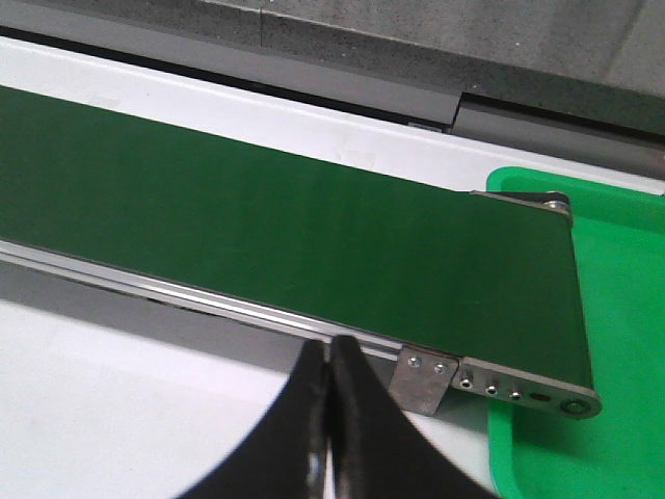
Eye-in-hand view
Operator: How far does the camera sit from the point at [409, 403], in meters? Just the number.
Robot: 0.333
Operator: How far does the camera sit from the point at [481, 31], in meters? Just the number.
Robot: 0.538
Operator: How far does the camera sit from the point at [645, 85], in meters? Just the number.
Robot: 0.494
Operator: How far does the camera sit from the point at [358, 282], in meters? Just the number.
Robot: 0.324
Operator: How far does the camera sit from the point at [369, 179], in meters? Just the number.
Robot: 0.394
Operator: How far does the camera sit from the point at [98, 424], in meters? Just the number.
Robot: 0.313
